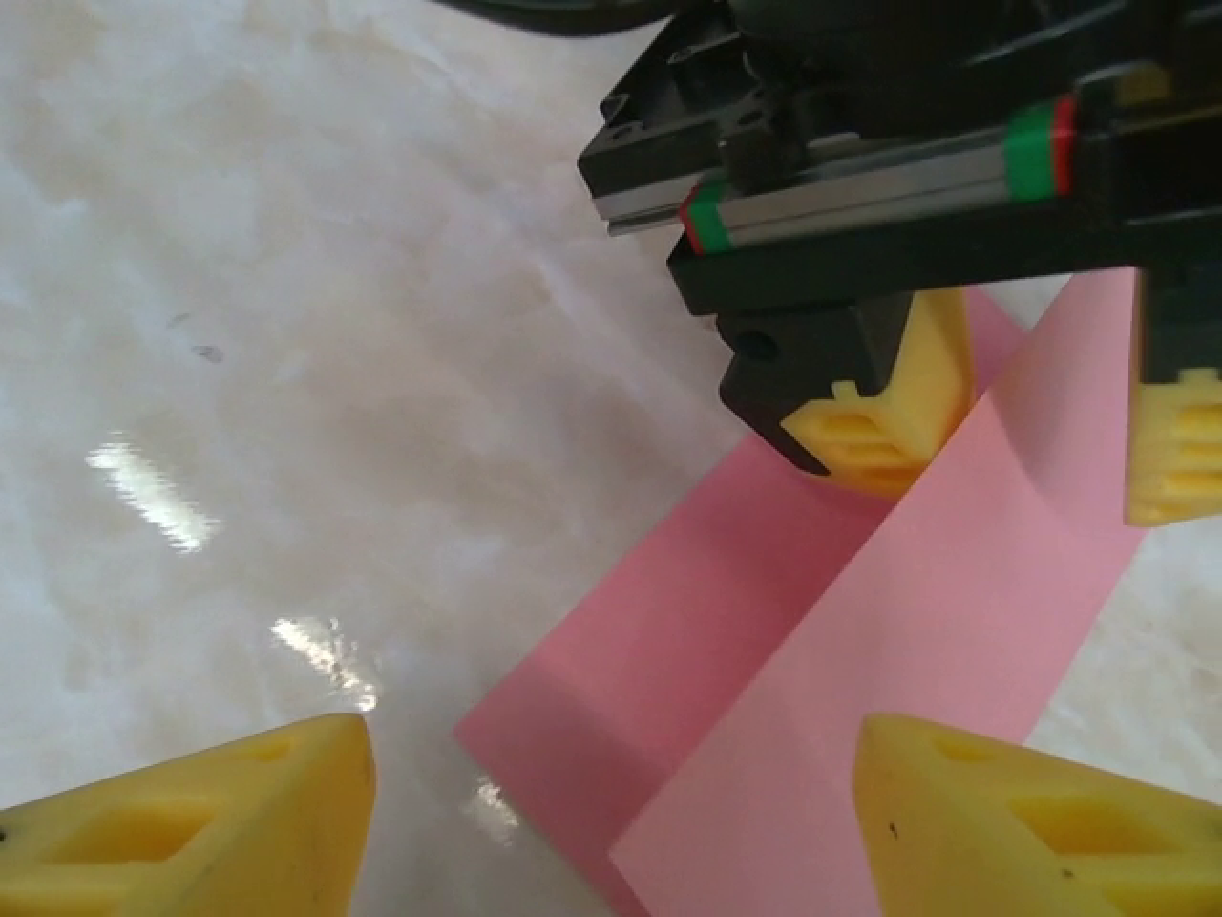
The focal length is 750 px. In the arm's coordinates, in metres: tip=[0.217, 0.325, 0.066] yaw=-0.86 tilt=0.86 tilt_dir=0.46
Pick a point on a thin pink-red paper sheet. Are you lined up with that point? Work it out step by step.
Thin pink-red paper sheet: at (596, 721)
Spot straight below the gripper: (532, 755)
Offset right in the image ~ 0.013 m
Offset up in the image ~ 0.006 m
Image right, in the arm's axes = (cos(yaw), sin(yaw)) = (cos(-0.86), sin(-0.86)) = (0.652, -0.758)
Image up, in the arm's axes = (-sin(yaw), cos(yaw)) = (0.758, 0.652)
Move = offset right * image right + offset up * image up = 0.013 * (0.652, -0.758) + 0.006 * (0.758, 0.652) = (0.013, -0.006) m
Goal = tip + move = (0.217, 0.325) + (0.013, -0.006) = (0.230, 0.319) m
Length of the move = sqrt(0.013**2 + (-0.006)**2) = 0.014 m
Lined up (within 0.02 m)? 0.014 < 0.02, so yes
